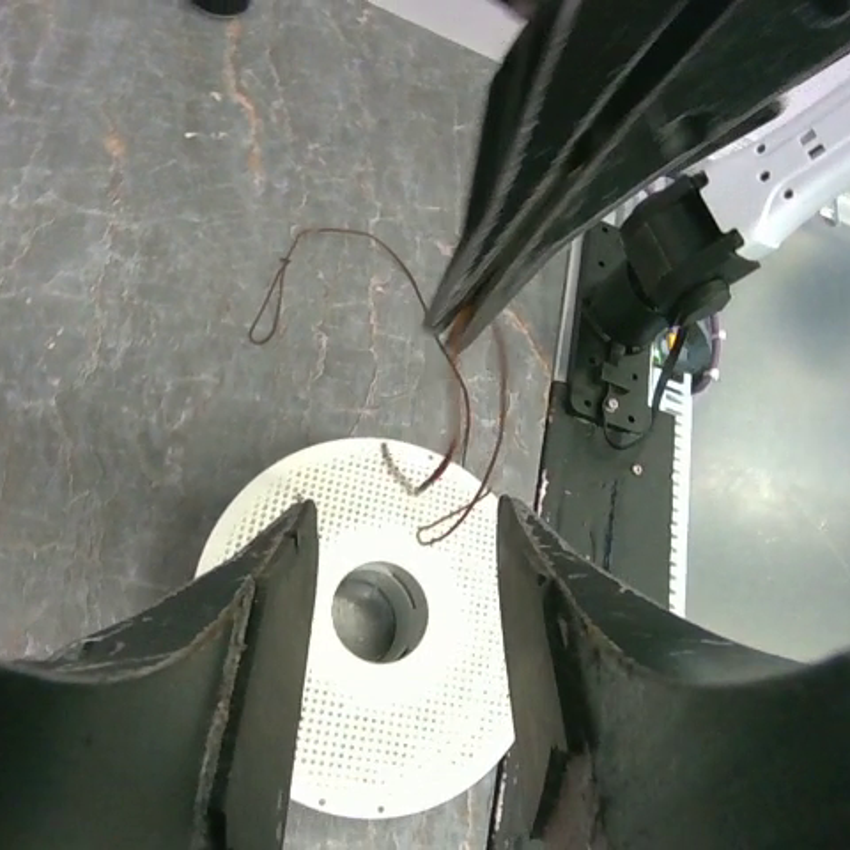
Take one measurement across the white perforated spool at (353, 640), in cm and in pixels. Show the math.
Physical size: about 19.4 cm
Edge pixels: (339, 442), (367, 816)
Size in the image = sqrt((367 - 339)^2 + (816 - 442)^2) = 375 px
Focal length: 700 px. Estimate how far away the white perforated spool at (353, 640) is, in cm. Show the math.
Depth = focal length * physical size / size in the image = 700 * 19.4 / 375 = 36.2 cm
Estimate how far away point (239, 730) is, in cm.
8.3
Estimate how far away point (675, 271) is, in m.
0.469
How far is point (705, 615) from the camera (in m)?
0.519
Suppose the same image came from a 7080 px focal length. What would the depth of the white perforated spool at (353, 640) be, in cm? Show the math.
Depth = focal length * physical size / size in the image = 7080 * 19.4 / 375 = 366.3 cm
